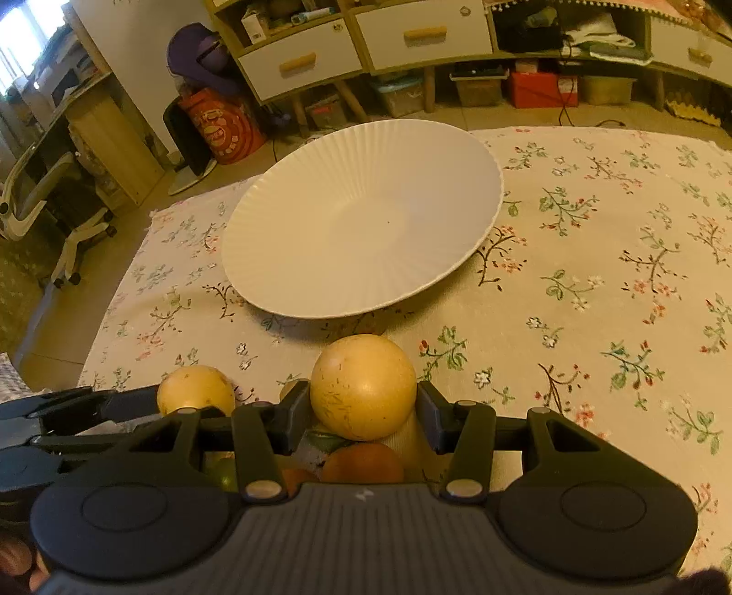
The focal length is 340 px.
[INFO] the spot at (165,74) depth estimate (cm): 107.3
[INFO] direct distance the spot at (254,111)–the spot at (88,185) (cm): 111.8
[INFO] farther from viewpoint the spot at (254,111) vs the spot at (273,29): spot at (254,111)
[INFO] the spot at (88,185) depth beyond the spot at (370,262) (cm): 109.5
